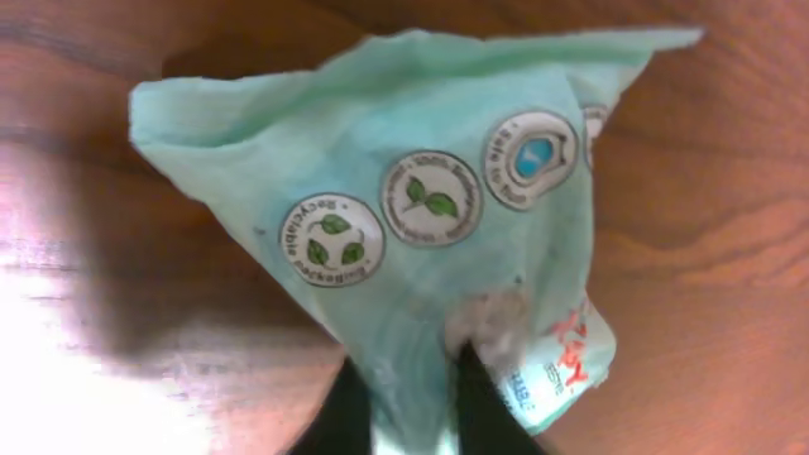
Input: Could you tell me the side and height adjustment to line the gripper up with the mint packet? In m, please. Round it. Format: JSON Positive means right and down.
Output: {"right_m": 0.00, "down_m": -0.05}
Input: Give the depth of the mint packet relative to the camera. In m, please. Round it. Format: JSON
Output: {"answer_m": 0.07}
